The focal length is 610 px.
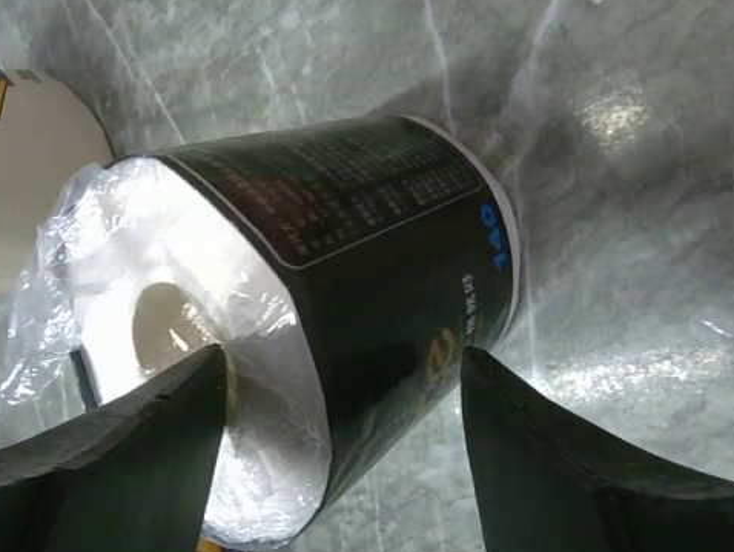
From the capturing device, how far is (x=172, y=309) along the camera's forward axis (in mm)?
138

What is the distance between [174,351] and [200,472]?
0.032 m

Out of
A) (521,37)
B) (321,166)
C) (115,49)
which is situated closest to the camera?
(321,166)

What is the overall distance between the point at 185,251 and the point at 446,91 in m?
0.110

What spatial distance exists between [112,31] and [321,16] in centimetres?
12.8

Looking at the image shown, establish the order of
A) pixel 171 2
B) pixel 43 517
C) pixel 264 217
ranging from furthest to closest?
pixel 171 2 > pixel 264 217 > pixel 43 517

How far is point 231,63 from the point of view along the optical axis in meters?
0.248

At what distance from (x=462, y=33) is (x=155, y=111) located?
162 millimetres

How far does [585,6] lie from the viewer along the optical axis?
16.6cm

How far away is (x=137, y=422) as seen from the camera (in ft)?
0.310

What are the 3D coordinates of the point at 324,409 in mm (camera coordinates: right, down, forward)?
(-8, 26, 117)

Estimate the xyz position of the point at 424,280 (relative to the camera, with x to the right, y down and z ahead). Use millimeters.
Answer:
(14, 1, 145)

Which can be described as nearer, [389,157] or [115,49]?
[389,157]

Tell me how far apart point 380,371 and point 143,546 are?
0.186 ft

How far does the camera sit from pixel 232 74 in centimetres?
24.9

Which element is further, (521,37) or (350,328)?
(521,37)

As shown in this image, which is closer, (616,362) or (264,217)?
(264,217)

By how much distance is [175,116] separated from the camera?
0.277m

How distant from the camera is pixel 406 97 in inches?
8.12

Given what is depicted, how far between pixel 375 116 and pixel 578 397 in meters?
0.115

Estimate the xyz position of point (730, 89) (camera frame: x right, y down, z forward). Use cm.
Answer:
(9.2, -4.7, 15.2)

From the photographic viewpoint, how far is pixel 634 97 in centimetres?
16.5

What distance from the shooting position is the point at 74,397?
1.418 ft
